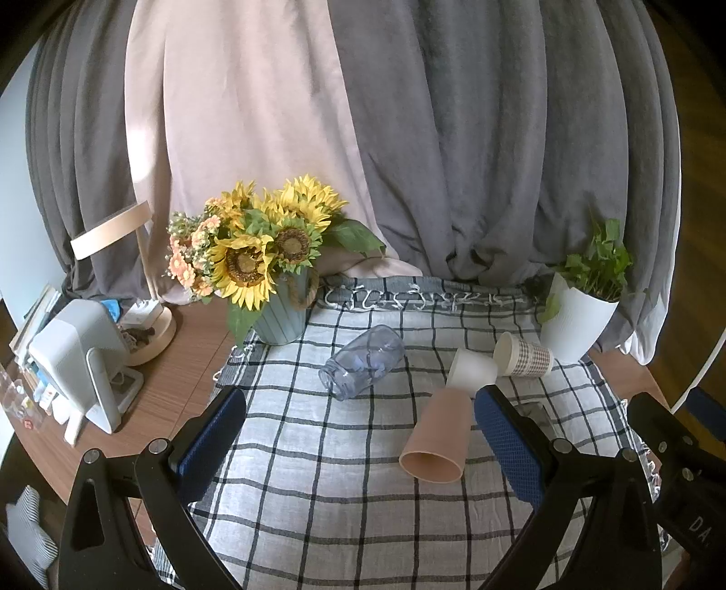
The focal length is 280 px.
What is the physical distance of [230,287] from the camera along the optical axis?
32.4 cm

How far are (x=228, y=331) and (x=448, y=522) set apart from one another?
0.508 metres

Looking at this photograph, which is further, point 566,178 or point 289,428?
point 566,178

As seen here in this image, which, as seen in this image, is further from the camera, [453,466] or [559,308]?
[559,308]

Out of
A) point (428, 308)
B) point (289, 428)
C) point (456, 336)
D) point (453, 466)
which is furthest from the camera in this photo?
point (428, 308)

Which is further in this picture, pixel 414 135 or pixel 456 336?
pixel 456 336

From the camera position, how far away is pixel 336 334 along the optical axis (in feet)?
1.672

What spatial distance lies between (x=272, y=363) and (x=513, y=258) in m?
0.489

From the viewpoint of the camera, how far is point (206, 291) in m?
0.320

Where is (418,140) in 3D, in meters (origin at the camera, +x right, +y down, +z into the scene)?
(0.094, -0.269, 0.382)

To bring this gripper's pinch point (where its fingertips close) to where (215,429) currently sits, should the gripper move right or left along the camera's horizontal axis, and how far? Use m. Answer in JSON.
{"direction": "left", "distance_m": 0.048}

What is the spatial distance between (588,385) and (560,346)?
0.097 meters

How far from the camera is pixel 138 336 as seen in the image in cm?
43.9

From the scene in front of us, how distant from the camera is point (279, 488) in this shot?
276mm

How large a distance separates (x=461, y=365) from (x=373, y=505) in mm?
217

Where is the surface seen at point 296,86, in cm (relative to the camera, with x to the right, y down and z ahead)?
(-10.5, -36.4, 34.2)

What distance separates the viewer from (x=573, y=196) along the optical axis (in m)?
0.384

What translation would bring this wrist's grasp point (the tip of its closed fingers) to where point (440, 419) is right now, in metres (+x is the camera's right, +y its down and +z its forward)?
(0.094, 0.094, 0.161)

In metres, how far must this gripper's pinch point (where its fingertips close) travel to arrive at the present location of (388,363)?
0.306

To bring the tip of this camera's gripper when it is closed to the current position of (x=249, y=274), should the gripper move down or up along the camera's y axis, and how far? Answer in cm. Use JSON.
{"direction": "up", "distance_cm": 7.5}

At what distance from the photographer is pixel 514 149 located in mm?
350

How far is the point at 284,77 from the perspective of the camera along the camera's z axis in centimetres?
33.5

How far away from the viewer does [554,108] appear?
32.5 cm

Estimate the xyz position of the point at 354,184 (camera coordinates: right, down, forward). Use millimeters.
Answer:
(-10, -232, 492)

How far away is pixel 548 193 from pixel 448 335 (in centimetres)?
36.8

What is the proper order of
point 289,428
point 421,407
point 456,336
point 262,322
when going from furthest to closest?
point 456,336, point 262,322, point 421,407, point 289,428

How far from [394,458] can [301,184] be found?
0.410 metres
